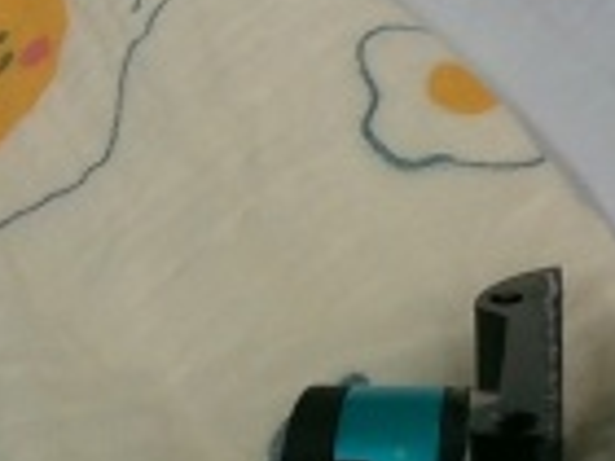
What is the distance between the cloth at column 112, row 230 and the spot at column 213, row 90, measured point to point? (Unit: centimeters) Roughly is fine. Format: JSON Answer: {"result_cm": 3}
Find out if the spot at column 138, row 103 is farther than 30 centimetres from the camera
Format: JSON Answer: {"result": false}
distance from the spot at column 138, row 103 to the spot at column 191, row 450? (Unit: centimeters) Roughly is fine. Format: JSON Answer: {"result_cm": 7}
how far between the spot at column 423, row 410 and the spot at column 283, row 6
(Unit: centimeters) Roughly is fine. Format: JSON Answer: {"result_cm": 10}
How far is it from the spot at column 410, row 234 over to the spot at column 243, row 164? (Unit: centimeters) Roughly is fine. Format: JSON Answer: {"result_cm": 3}
